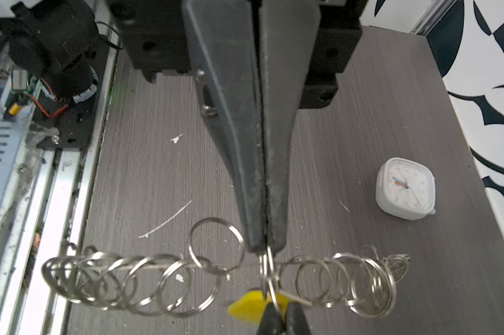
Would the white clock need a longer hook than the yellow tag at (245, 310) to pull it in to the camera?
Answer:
Yes
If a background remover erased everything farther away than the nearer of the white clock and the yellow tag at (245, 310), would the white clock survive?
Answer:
No
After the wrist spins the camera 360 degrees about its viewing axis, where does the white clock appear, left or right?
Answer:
Right
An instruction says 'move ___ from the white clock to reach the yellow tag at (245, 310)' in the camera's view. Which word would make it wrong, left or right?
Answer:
Right
